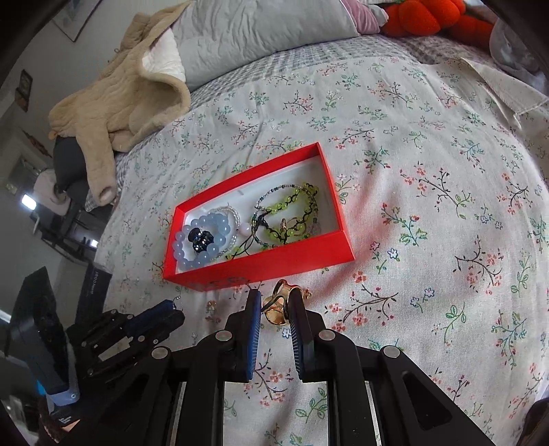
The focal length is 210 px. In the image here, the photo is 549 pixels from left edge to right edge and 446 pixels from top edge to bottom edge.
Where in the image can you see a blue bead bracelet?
[205, 236]

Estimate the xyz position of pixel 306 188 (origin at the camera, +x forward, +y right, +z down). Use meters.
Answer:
(0.173, 0.026, -0.045)

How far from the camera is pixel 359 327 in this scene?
0.493 feet

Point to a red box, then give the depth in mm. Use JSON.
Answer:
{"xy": [274, 262], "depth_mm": 167}

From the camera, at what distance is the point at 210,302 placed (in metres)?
0.227

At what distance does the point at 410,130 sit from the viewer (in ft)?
0.641

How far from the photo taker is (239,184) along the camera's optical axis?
210mm

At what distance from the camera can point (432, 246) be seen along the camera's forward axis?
14.6 cm

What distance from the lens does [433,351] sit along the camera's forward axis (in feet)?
0.374

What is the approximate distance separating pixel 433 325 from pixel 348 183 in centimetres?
15.9

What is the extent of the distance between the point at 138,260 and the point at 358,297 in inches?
13.87

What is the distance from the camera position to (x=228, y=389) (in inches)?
6.45

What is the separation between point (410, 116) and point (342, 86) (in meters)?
0.126

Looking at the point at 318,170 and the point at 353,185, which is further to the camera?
the point at 353,185

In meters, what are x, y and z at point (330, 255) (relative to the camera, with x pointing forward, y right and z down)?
(0.162, 0.043, 0.011)

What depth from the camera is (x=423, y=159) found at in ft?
0.575

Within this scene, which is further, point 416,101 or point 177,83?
point 177,83

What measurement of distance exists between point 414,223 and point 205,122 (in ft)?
1.455

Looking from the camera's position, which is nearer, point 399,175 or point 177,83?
point 399,175

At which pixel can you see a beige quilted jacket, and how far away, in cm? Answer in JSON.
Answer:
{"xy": [130, 92], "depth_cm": 59.1}
